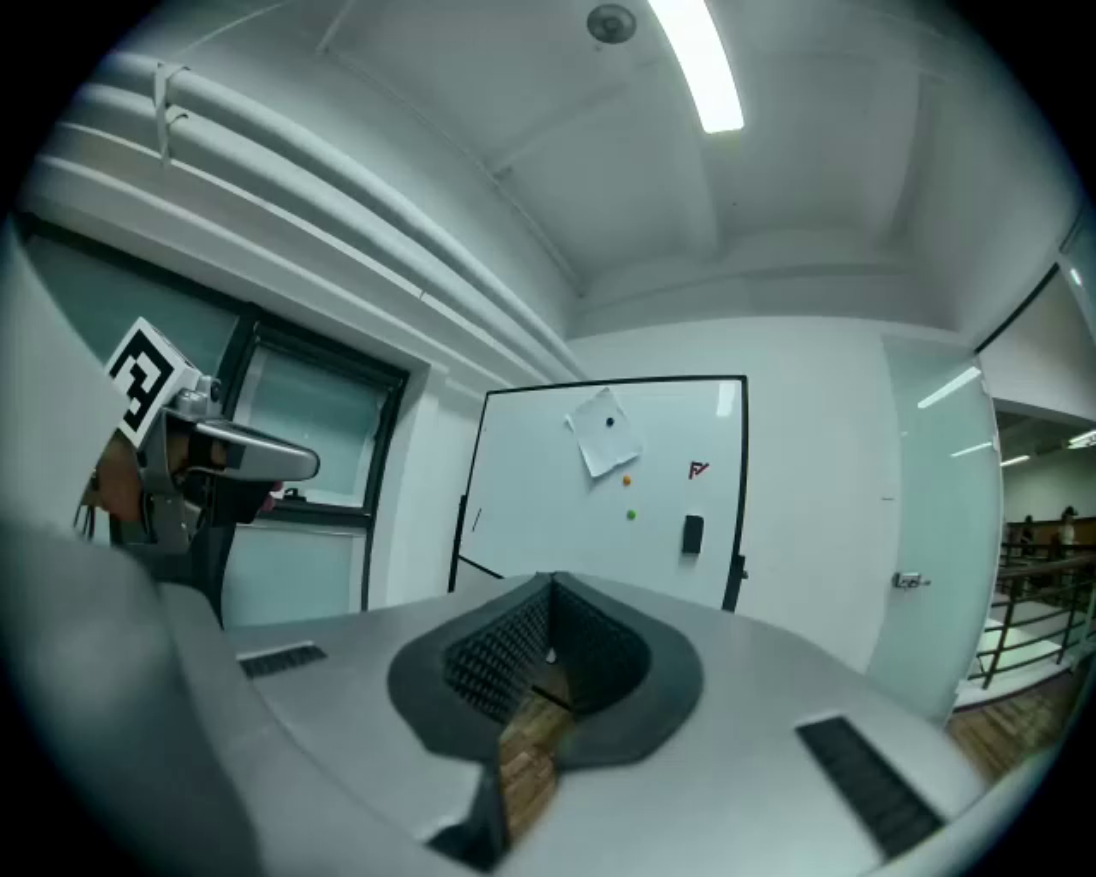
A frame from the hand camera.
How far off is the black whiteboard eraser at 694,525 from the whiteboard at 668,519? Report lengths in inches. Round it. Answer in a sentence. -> Going straight from the whiteboard at 668,519 to the black whiteboard eraser at 694,525 covers 3 inches.
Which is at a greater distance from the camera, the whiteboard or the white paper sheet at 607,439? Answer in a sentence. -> Comparing how far the whiteboard and the white paper sheet at 607,439 are from the camera, the farther is the white paper sheet.
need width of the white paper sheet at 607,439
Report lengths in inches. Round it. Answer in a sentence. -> The breadth of the white paper sheet at 607,439 is about 8 inches.
